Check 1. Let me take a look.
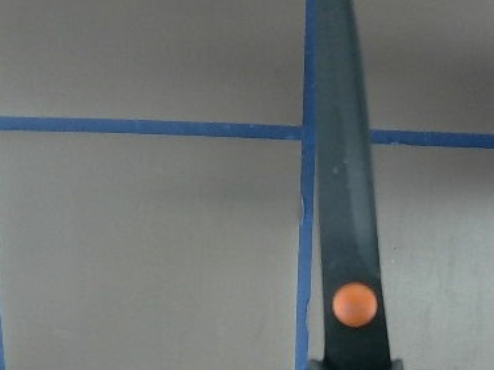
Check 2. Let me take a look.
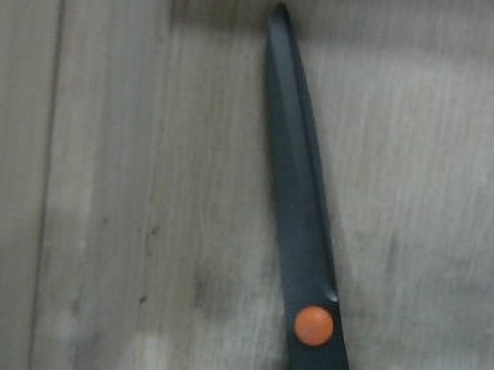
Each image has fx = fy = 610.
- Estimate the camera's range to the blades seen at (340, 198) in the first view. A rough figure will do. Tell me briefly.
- Depth: 6 inches.
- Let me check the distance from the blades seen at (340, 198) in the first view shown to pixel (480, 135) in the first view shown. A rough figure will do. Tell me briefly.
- They're about 12 inches apart.
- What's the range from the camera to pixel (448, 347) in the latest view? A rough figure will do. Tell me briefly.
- Roughly 6 inches.
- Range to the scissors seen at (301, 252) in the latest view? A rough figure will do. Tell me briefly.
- About 6 inches from the camera.
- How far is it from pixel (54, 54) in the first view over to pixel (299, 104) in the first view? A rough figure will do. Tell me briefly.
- Around 7 inches.
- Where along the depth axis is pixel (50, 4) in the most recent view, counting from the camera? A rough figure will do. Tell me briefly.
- About 5 inches from the camera.
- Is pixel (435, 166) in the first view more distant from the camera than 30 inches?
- No.
